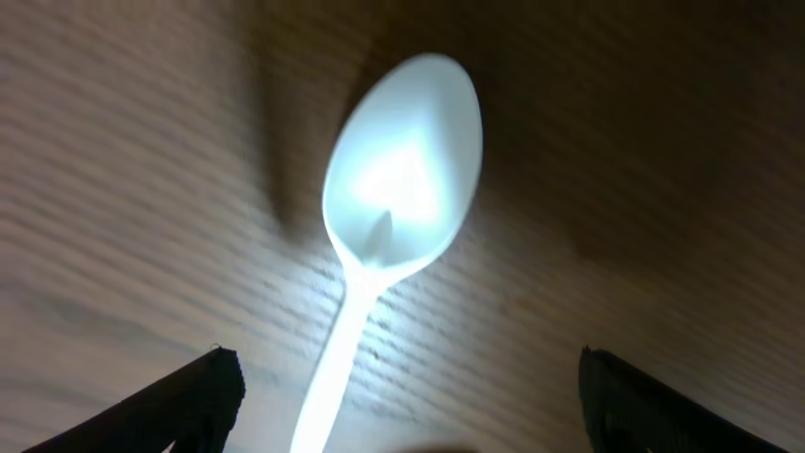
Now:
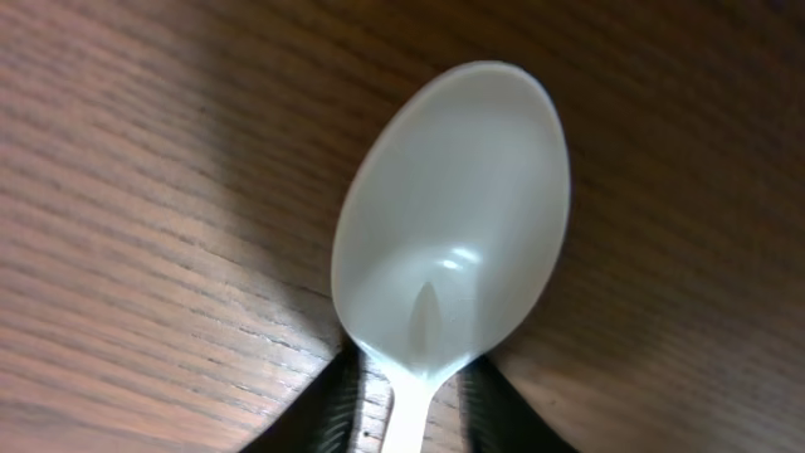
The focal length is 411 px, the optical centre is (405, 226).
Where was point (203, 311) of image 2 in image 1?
[266, 244]
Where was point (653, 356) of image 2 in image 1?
[587, 294]
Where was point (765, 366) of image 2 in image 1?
[667, 305]
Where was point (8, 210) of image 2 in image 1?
[147, 162]
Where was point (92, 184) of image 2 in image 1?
[208, 146]
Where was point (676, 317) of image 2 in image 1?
[600, 262]
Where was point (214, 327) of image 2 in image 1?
[273, 258]
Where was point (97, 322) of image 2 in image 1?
[188, 251]
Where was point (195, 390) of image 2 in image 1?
[250, 311]
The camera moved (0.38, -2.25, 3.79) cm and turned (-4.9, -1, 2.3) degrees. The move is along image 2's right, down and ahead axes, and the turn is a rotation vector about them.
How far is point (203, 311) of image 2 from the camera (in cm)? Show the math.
Match in image 1: (266, 244)
Lens distortion: small
Corrected for the turn = (266, 244) rotated by (4.9, 1, -2.3) degrees = (274, 214)
Shift in y = 214 - 311 = -97 px
Pixels from centre = 214 - 226 = -12 px
Depth = (focal length * move down - pixels from centre * move ahead) / shift = (411 * (-2.25) - (-12) * 3.79) / (-97) = (-924.75 - (-45.48)) / (-97) = -879.27 / (-97) = 9.1 cm
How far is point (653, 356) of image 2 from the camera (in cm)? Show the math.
Match in image 1: (587, 294)
Lens distortion: small
Corrected for the turn = (587, 294) rotated by (4.9, 1, -2.3) degrees = (596, 251)
Shift in y = 251 - 356 = -105 px
Pixels from centre = 251 - 226 = 25 px
Depth = (focal length * move down - pixels from centre * move ahead) / shift = (411 * (-2.25) - 25 * 3.79) / (-105) = (-924.75 - 94.75) / (-105) = -1019.5 / (-105) = 9.7 cm
